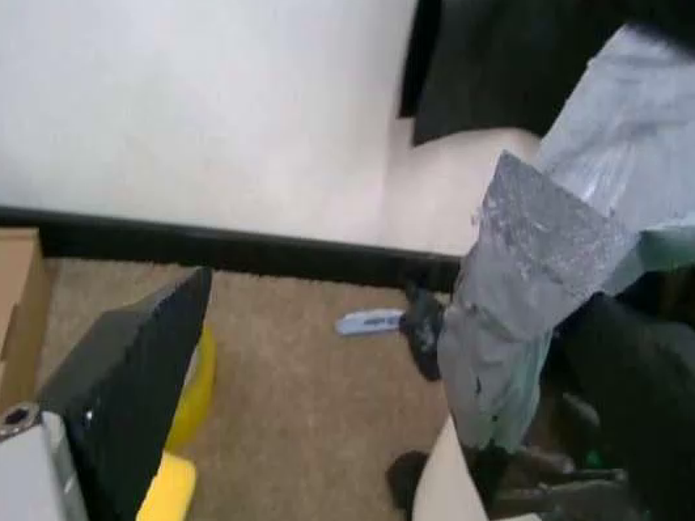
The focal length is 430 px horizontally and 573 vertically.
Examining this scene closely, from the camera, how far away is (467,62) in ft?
1.304

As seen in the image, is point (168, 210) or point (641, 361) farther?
point (168, 210)

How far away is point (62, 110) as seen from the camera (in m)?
0.408

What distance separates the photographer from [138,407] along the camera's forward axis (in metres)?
0.085

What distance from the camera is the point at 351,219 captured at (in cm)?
53.9

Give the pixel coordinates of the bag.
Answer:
(552, 240)

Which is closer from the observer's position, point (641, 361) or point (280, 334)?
point (641, 361)

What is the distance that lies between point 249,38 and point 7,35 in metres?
0.206

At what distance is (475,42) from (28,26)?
1.282 ft

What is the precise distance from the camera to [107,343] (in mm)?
86

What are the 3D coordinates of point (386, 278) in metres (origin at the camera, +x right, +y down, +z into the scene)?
(0.056, 0.019, 0.596)

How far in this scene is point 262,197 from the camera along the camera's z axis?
0.501m

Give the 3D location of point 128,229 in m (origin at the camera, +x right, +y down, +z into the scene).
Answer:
(-0.254, -0.027, 0.492)

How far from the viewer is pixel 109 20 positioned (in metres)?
0.372

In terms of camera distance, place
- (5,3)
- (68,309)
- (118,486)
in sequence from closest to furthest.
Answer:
(118,486)
(5,3)
(68,309)

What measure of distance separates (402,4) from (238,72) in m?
0.163

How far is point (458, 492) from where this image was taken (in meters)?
0.331

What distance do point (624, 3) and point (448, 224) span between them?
25.2 cm
